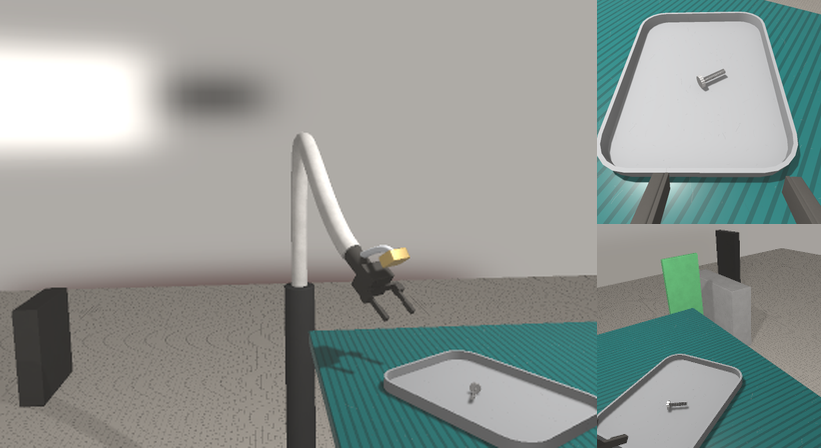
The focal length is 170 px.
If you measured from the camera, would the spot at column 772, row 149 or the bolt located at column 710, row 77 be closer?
The spot at column 772, row 149 is in front.

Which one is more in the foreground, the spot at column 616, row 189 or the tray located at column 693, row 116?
The nearer one is the spot at column 616, row 189.

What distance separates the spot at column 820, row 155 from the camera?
About 205mm.

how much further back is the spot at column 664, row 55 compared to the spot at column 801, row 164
Just about 103mm.

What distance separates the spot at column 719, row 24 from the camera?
The spot at column 719, row 24 sits about 351mm away.

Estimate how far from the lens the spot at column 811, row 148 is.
The depth is 209mm.

